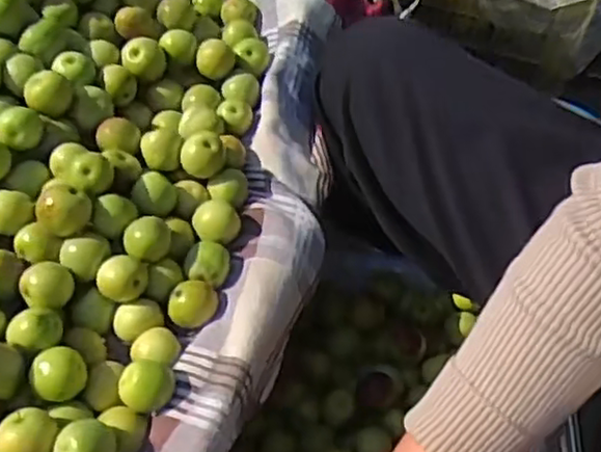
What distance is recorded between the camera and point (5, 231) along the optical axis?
0.503 m

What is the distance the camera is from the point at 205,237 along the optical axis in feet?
1.735

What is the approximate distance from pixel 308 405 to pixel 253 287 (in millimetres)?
170

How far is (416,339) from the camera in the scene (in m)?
0.651

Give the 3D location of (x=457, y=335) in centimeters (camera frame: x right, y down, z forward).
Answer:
(14.7, 10.1, 65.9)

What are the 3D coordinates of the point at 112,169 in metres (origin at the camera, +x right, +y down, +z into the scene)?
(-0.135, -0.041, 0.522)

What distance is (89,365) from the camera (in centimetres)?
46.3

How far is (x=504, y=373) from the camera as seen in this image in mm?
390

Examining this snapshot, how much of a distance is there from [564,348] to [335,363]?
30.4cm

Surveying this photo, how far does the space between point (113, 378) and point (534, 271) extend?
0.270 metres

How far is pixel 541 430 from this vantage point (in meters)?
0.397

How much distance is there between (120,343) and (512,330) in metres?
0.261

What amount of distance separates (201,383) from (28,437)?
0.340 ft

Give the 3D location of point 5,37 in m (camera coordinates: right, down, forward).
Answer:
(-0.238, -0.153, 0.585)

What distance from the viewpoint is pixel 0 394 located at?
43.6cm

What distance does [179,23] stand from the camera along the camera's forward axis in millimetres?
657

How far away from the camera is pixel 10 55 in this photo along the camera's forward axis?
572mm
